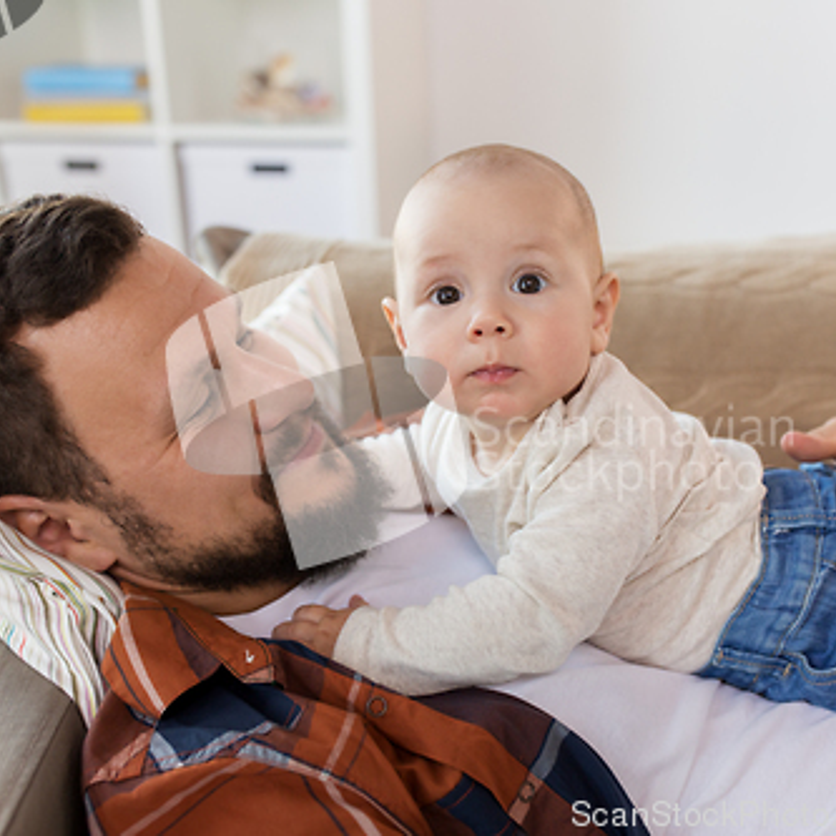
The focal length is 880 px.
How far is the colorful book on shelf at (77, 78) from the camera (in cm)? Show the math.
Endpoints: (21, 80), (146, 80)
Real span ~ 33.3 cm
Span in the image = 146 - 21 = 125 px
Depth = focal length * real span / span in the image = 880 * 33.3 / 125 = 234.4 cm
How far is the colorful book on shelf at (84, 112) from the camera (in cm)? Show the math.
Endpoints: (21, 110), (148, 110)
Real span ~ 34.0 cm
Span in the image = 148 - 21 = 127 px
Depth = focal length * real span / span in the image = 880 * 34.0 / 127 = 235.6 cm
